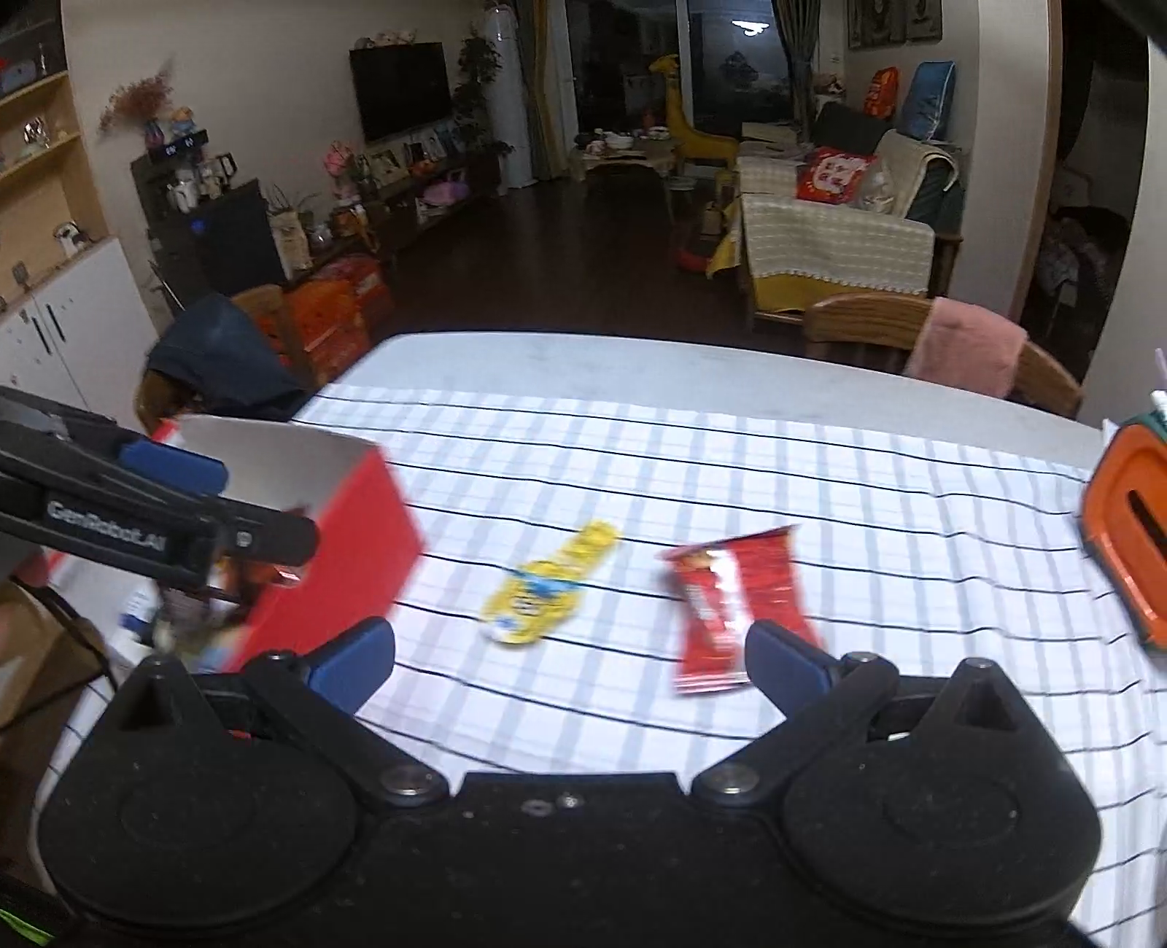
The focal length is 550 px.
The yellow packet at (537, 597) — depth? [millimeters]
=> 354 millimeters.
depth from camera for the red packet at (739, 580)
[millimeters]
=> 321 millimeters.
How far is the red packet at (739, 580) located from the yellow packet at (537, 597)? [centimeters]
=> 13.0 centimeters.
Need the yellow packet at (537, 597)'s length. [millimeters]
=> 117 millimeters.
